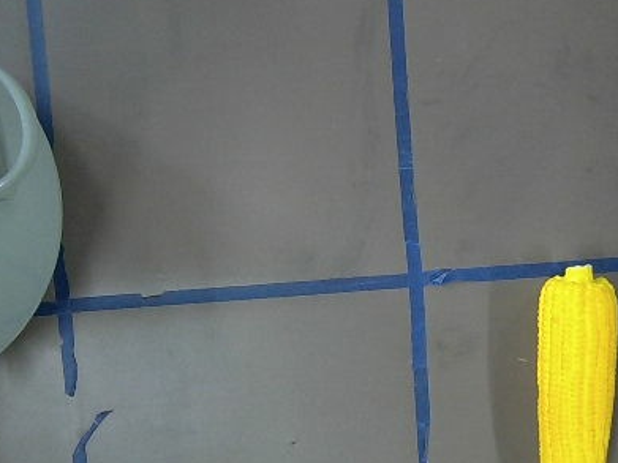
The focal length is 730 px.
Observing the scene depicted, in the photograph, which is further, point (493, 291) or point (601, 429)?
point (493, 291)

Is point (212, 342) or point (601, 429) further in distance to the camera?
point (212, 342)

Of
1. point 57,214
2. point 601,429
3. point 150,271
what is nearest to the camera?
point 601,429

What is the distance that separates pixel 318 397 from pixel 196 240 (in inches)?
5.39

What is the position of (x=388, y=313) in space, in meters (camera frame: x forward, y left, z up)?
(0.502, -0.054, -0.057)

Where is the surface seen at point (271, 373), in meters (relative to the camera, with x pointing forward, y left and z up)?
(0.510, 0.026, -0.099)

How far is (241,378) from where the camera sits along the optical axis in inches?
20.14

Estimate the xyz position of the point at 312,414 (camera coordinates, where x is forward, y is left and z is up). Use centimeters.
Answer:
(50.8, -0.2, -12.8)

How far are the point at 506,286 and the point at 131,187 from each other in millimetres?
265

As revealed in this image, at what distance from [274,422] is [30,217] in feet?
0.68

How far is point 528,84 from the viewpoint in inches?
19.35

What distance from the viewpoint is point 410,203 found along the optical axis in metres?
0.50

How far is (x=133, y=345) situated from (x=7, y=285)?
10.8 cm

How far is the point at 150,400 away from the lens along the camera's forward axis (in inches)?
20.36

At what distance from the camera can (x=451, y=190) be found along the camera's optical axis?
49.7 cm

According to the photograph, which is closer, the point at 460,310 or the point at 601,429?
the point at 601,429

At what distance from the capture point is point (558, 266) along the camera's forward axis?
0.49m

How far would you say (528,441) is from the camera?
495 mm

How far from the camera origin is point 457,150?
49.6 cm

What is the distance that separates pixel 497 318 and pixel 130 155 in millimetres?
274

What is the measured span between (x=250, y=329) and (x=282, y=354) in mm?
28

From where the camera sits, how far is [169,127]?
512 millimetres

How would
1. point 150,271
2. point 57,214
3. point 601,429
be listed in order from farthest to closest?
point 150,271
point 57,214
point 601,429
